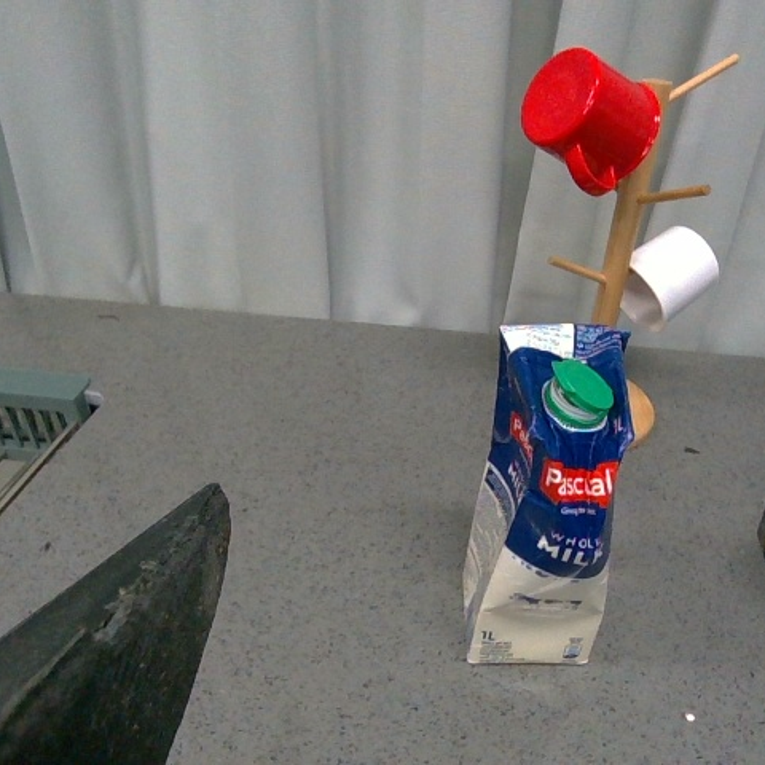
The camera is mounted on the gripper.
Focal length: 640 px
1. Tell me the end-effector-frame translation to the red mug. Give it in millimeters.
97 right / 19 up / 358 forward
